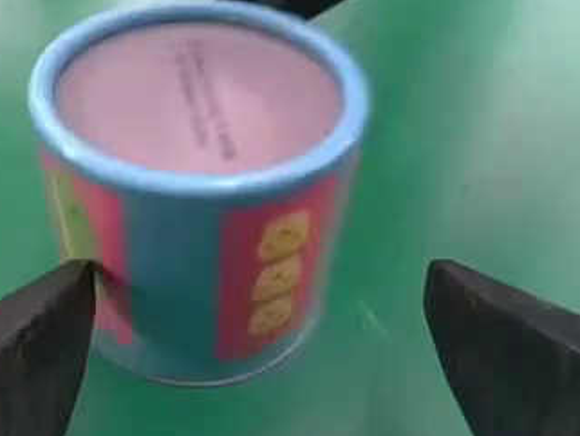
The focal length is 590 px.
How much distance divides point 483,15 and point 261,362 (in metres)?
0.21

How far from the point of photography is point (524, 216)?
0.18m

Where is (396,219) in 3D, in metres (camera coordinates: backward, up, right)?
(-0.169, 0.000, 0.029)

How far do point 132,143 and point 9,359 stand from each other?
4.1 centimetres

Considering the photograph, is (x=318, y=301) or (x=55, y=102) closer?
(x=55, y=102)

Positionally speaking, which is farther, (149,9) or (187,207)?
(149,9)

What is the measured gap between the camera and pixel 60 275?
93mm

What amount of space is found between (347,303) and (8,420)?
0.298 feet

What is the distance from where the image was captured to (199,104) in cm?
10.6

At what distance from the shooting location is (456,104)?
8.45 inches

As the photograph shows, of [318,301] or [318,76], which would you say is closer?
[318,76]

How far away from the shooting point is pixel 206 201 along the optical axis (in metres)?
0.09

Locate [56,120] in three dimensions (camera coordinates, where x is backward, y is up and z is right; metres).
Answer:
(-0.090, 0.016, -0.038)

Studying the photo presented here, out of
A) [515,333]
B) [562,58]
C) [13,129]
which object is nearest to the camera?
[515,333]

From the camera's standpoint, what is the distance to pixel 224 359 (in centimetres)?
11.9

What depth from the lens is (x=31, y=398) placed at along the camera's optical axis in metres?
0.08

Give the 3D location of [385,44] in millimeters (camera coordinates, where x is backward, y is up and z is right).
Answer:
(-239, 70, 38)

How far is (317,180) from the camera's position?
0.09m

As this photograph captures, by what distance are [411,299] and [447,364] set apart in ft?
0.15

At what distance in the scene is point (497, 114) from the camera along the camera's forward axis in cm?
21.3

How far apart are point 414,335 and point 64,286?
8.5 cm

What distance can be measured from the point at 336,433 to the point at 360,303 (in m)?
0.03

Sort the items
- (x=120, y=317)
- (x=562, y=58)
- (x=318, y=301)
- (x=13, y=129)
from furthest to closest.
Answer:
1. (x=562, y=58)
2. (x=13, y=129)
3. (x=318, y=301)
4. (x=120, y=317)
